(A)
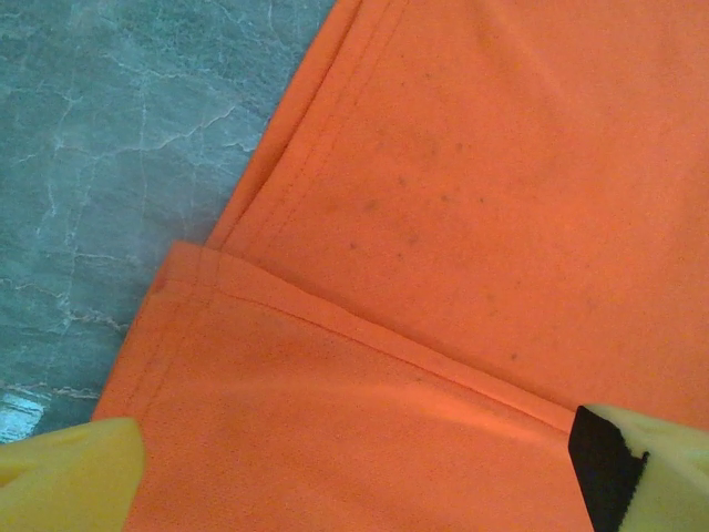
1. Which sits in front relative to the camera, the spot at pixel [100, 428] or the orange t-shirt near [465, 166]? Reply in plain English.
I'd say the spot at pixel [100, 428].
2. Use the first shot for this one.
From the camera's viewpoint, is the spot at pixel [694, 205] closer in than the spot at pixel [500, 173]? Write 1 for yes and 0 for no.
0
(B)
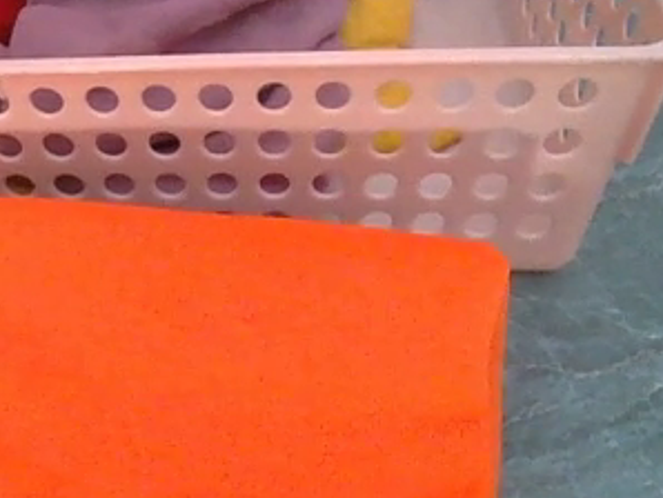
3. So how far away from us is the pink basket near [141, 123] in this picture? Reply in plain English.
It's 227 millimeters away.
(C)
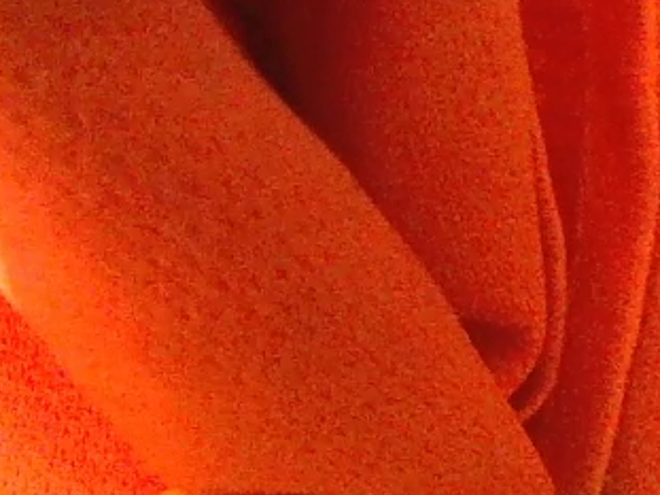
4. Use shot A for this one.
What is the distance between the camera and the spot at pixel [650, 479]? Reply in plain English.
Estimated at 70 millimeters.
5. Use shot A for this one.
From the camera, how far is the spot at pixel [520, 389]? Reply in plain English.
Estimated at 199 millimeters.
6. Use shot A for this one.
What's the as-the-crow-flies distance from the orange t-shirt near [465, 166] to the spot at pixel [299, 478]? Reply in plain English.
Best guess: 145 millimeters.
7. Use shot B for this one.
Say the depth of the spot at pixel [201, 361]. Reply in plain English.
That's 178 millimeters.
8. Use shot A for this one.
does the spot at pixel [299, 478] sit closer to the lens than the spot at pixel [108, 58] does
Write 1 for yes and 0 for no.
0
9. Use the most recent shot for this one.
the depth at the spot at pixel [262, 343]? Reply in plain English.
Its depth is about 73 millimeters.
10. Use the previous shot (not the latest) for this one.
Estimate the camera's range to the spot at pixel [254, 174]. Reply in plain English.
243 millimeters, roughly.
